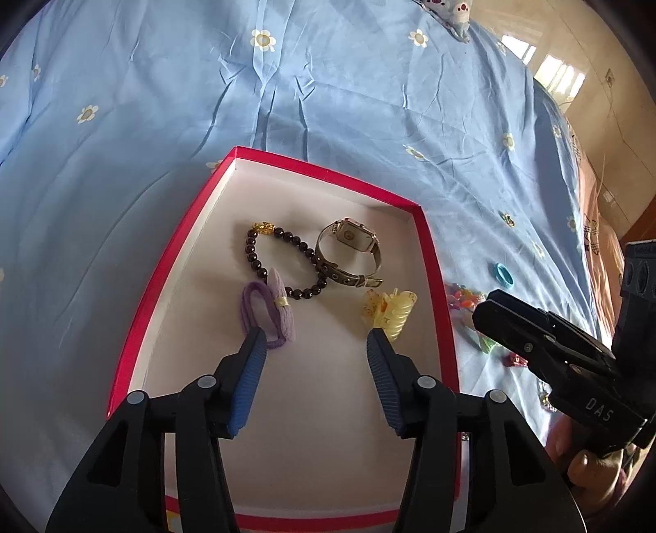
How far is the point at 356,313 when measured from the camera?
0.622 feet

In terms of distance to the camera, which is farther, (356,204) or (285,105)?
(285,105)

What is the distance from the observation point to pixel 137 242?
0.157 metres

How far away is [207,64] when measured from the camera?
27.7 centimetres

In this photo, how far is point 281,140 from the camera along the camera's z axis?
12.04 inches

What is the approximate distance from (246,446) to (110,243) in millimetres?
173

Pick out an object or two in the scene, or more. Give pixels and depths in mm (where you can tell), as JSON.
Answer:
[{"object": "gold watch", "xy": [352, 250], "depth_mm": 226}, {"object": "dark bead bracelet", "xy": [283, 262]}, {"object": "red box", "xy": [426, 242], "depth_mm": 235}, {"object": "purple hair tie", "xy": [270, 308]}]

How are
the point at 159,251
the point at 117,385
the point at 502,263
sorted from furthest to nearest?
the point at 502,263 → the point at 159,251 → the point at 117,385

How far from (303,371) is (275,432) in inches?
1.74

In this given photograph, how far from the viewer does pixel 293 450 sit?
12.2 cm

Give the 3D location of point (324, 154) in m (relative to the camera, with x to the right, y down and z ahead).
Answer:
(0.011, -0.146, 0.298)

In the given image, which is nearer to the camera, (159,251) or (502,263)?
(159,251)

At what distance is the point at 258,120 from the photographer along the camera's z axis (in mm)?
320

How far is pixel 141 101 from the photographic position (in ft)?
0.871

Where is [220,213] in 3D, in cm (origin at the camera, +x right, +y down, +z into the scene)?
(-8.2, -4.8, 20.3)

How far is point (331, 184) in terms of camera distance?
0.251m

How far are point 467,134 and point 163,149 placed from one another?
0.564m

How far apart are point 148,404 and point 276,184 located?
0.223m
